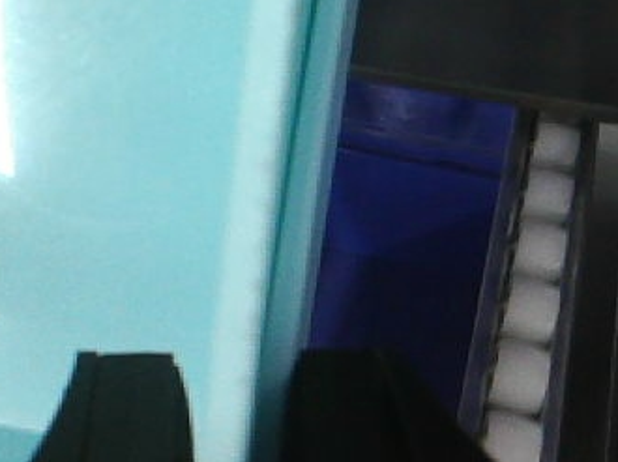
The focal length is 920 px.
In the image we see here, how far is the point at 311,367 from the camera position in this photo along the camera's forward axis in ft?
0.362

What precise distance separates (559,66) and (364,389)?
47.1 cm

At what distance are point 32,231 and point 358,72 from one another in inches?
14.17

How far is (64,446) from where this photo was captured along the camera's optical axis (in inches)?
3.59

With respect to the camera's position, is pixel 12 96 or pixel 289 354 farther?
pixel 12 96

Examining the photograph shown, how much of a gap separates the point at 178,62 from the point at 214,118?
0.016 m

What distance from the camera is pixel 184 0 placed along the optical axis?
8.32 inches

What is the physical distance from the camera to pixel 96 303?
220 millimetres

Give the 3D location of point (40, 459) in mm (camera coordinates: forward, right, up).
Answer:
(89, -26, -22)

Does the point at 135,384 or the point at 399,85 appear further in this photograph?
the point at 399,85

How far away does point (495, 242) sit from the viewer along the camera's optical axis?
499 millimetres

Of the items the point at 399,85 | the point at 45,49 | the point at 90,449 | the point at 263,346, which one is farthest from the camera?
the point at 399,85

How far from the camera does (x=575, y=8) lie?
22.20 inches

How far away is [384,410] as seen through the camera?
102 mm

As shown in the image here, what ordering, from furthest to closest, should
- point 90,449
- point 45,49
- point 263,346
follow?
point 45,49 > point 263,346 > point 90,449

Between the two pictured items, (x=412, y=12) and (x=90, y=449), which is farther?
(x=412, y=12)

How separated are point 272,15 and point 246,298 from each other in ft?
0.124

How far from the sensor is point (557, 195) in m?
0.506

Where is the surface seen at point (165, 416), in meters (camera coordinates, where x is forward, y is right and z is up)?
(0.097, -0.015, -0.019)

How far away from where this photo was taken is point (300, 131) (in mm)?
125

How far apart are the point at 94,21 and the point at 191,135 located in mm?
35

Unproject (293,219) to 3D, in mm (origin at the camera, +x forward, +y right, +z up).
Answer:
(122, -2, 1)

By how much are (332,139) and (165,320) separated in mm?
107
